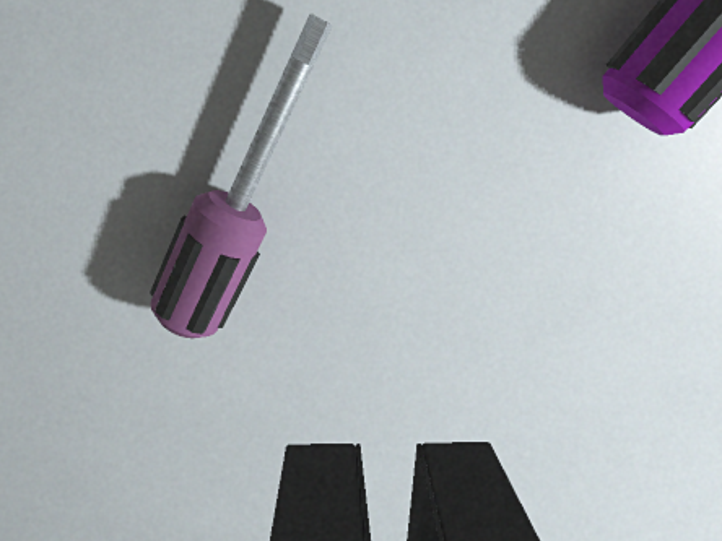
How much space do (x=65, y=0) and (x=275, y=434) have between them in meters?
0.145

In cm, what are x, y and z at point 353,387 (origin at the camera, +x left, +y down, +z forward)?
(0.3, 4.0, 20.3)

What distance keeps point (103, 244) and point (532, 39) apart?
12.9 cm

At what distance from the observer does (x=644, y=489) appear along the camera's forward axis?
235 millimetres

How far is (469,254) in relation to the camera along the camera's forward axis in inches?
7.30

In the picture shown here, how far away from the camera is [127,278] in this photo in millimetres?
178

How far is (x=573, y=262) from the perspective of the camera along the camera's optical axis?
19.0cm

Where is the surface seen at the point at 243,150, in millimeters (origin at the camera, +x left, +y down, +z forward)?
(32, -33, 165)

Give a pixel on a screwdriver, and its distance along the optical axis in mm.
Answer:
(226, 220), 152 mm

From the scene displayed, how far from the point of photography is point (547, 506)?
235 mm

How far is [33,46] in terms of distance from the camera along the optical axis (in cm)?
14.9

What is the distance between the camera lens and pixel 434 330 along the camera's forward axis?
0.644 feet

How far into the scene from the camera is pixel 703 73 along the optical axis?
14.4cm
